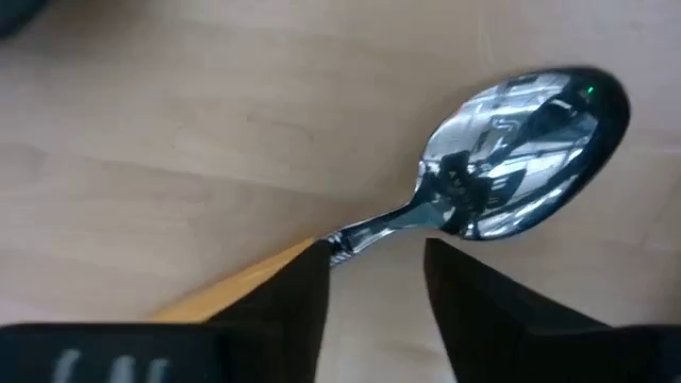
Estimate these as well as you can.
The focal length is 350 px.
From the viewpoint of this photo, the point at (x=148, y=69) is 10.0 cm away.
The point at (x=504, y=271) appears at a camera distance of 11.7 cm.
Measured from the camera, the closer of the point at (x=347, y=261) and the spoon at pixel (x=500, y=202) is the spoon at pixel (x=500, y=202).
